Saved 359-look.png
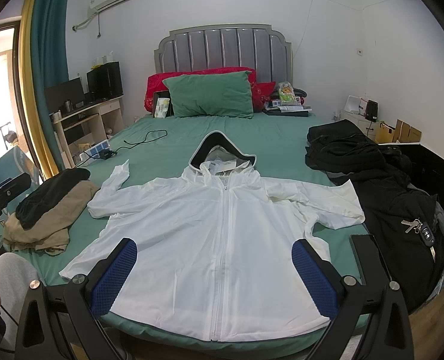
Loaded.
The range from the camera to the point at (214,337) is 18.7cm.
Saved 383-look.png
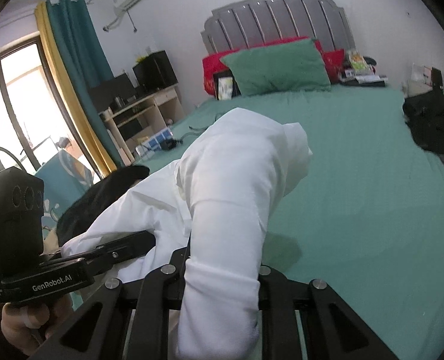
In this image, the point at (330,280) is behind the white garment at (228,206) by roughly 10.1cm.
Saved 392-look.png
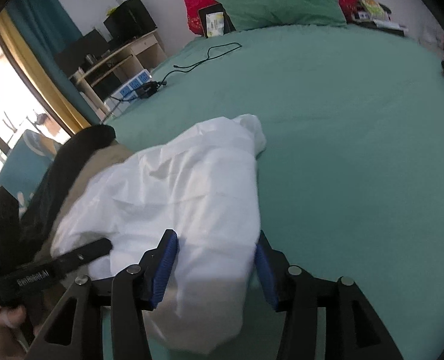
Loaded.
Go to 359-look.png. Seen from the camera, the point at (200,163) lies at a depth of 60.2cm.
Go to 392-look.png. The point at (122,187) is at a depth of 16.8cm.
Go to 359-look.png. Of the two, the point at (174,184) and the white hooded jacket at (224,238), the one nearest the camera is the white hooded jacket at (224,238).
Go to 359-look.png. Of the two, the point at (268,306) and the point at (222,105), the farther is the point at (222,105).
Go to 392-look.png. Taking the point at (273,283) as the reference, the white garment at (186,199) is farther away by 6.5cm.
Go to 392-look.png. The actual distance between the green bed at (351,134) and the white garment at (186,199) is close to 18.7cm.
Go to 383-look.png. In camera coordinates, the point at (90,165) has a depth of 153.7cm.
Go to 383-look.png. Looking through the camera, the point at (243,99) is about 106.6cm away.
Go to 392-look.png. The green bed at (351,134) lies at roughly 16.6cm from the camera.
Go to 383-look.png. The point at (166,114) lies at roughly 190.3cm from the camera.
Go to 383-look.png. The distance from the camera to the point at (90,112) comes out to 117.3cm.
